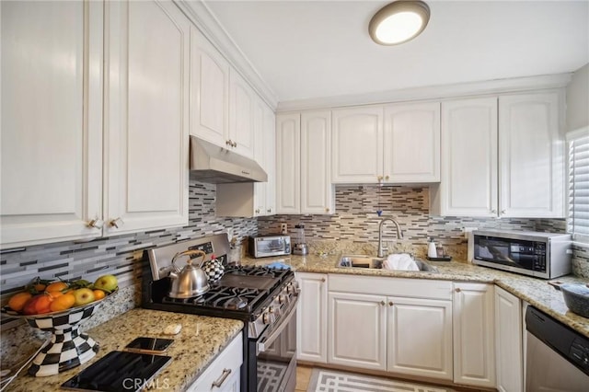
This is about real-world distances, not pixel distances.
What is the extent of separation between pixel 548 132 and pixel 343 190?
1.74m

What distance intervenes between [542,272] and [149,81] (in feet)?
8.69

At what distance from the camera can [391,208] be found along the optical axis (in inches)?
99.0

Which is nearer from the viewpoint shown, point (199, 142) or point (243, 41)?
point (199, 142)

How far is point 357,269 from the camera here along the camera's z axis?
2.03m

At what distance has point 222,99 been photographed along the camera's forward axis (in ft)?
5.10

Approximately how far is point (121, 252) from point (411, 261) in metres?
2.19

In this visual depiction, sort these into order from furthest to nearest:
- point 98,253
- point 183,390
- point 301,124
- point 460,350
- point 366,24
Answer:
point 301,124, point 460,350, point 366,24, point 98,253, point 183,390

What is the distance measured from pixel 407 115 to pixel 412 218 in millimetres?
1010

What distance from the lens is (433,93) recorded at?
213 centimetres

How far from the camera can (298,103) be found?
8.00ft

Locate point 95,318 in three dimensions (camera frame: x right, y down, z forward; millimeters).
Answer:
(-871, 537, 1057)

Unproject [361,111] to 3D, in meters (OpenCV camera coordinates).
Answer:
(0.65, -0.82, 2.34)

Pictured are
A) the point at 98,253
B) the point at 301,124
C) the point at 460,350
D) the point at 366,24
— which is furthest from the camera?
the point at 301,124

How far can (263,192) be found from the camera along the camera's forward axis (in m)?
2.21

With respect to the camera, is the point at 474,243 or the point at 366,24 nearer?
the point at 366,24

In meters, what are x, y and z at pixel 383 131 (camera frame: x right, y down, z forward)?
(0.84, -0.62, 2.29)

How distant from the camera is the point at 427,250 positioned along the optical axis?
236 centimetres

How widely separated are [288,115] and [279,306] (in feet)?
6.06

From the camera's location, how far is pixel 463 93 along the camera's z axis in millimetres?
2086

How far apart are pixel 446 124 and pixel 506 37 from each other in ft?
2.48

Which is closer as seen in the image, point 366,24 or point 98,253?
point 98,253

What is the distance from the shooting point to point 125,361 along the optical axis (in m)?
0.81
